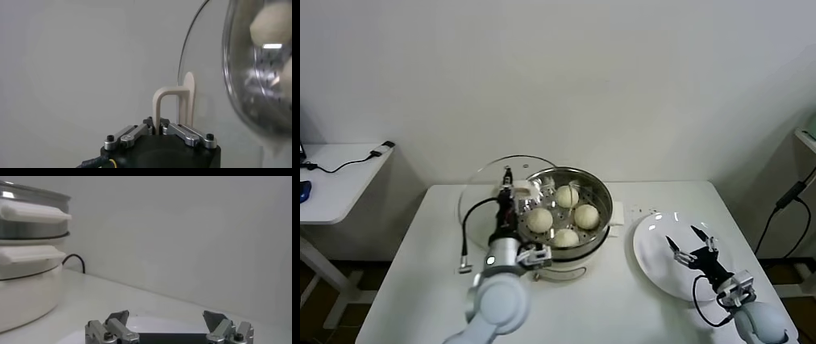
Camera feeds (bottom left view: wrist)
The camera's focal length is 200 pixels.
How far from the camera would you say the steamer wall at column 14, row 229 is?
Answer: 10.8 inches
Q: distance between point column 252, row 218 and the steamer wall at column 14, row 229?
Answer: 18.3 inches
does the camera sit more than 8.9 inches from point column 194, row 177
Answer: yes
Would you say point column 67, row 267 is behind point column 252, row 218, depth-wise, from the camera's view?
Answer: yes
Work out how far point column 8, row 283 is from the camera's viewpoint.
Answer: 11.4 inches
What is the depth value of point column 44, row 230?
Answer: 12.4 inches
